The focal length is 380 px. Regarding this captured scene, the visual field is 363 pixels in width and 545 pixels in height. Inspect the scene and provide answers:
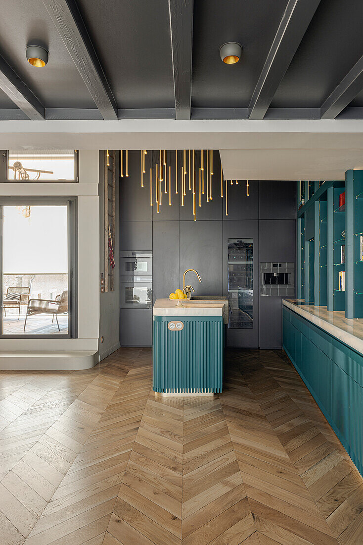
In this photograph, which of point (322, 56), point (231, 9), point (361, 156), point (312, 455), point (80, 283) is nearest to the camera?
point (231, 9)

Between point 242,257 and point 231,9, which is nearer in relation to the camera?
point 231,9

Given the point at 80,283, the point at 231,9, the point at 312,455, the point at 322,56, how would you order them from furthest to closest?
the point at 80,283, the point at 312,455, the point at 322,56, the point at 231,9

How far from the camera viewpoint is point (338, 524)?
217 cm

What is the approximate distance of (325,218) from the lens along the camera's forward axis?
17.4 ft

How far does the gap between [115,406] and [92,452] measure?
108cm

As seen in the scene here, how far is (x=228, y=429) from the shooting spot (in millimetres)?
3502

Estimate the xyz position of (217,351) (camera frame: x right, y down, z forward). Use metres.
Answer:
(0.40, 0.89, 4.34)

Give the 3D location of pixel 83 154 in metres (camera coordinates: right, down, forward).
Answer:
(-1.56, -1.88, 6.14)

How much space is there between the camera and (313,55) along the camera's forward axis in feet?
7.38

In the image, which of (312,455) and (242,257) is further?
(242,257)

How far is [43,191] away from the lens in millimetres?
6090

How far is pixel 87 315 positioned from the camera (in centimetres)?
616

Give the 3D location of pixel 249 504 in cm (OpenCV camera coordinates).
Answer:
(42, 142, 236)

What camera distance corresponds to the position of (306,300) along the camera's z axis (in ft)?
20.1

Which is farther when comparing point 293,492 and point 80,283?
point 80,283

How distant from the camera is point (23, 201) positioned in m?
6.20

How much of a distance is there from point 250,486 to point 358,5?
281 cm

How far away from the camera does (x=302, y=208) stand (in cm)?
652

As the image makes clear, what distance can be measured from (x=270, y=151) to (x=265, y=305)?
3.91 meters

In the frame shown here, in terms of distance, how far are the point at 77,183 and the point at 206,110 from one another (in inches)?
145

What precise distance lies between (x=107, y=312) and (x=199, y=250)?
2.04 metres

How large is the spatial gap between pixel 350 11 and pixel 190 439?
10.3 feet
